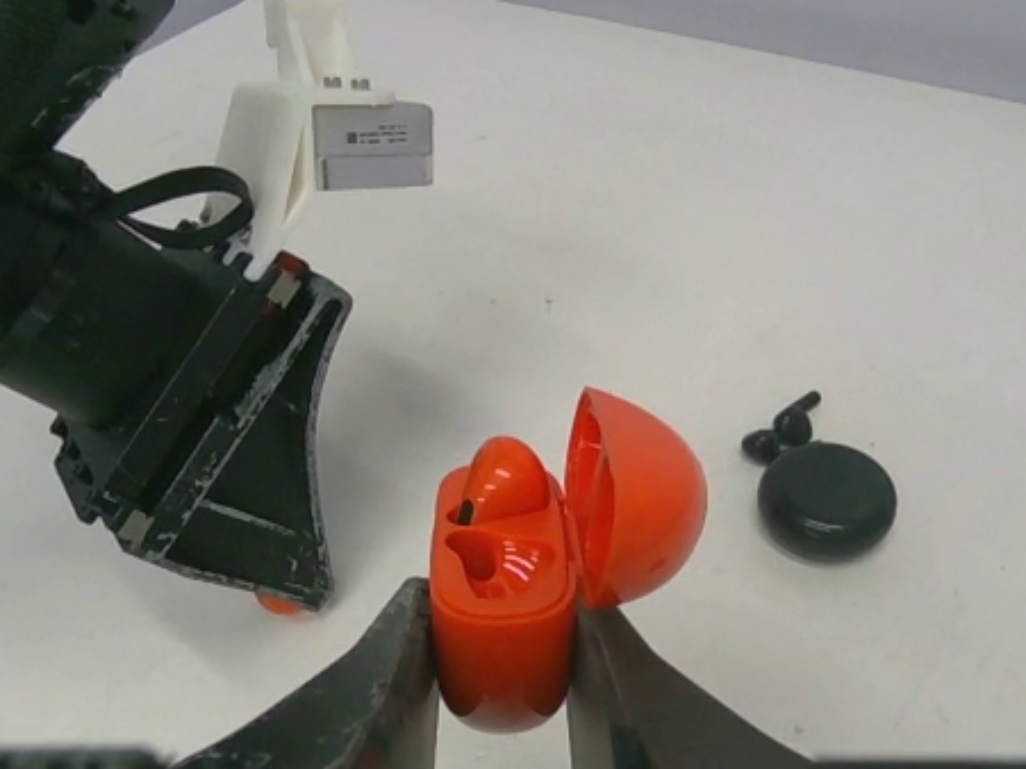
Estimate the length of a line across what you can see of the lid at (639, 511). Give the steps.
Physical size ≈ 2.8 cm
Endpoints: (618, 400), (654, 587)
Size in pixels = √((654 − 618)² + (587 − 400)²) = 190 px
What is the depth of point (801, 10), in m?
0.585
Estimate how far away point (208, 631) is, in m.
0.334
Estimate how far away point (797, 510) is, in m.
0.319
